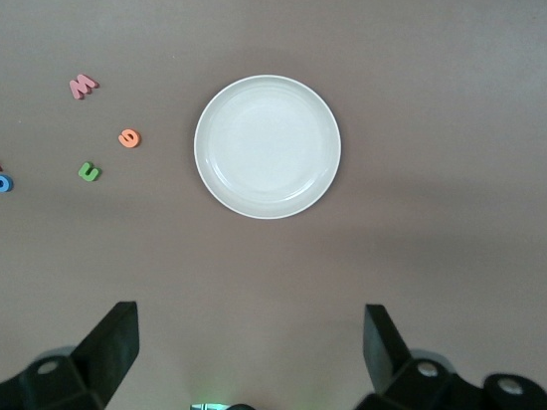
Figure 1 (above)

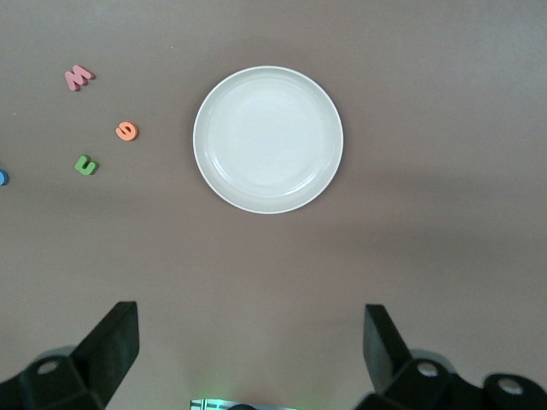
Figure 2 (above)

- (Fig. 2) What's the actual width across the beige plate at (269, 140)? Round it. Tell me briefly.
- For the beige plate at (269, 140), the width is 20 cm.
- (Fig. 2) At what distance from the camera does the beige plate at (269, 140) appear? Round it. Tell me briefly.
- The beige plate at (269, 140) appears at a camera distance of 53 cm.
